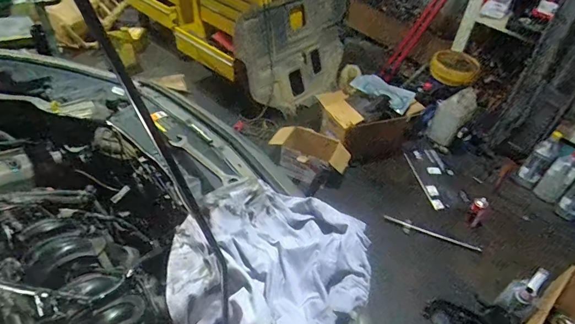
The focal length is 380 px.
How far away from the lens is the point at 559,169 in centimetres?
202.5

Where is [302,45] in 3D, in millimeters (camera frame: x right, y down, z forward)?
(105, -840, 2721)

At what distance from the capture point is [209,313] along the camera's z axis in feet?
1.877

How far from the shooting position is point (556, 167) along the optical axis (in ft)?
6.668

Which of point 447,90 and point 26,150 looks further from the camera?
point 447,90

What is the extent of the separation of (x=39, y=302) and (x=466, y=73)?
258.5 cm

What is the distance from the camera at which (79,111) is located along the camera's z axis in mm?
1050

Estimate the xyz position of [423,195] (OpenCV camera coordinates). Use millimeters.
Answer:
(776, 193, 2148)

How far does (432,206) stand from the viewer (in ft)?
7.006

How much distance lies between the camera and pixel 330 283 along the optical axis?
2.134 feet

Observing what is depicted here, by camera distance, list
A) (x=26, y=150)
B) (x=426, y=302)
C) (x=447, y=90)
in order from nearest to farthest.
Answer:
(x=26, y=150), (x=426, y=302), (x=447, y=90)

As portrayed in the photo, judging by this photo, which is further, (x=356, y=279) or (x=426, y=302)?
(x=426, y=302)

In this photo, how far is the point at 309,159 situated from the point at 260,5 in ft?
3.243

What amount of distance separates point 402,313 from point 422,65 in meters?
1.682

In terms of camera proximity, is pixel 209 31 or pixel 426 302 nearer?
pixel 426 302

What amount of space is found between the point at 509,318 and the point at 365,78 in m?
1.380

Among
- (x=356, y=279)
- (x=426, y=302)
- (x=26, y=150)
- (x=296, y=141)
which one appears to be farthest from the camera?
(x=296, y=141)

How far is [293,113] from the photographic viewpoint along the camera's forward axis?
2.519 meters

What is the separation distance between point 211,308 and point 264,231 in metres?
0.164

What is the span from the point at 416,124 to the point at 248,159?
1.615m

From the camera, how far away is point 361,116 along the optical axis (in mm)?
2147

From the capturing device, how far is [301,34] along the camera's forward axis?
268.8 centimetres

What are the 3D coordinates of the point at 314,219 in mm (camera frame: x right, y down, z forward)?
(54, 113, 751)
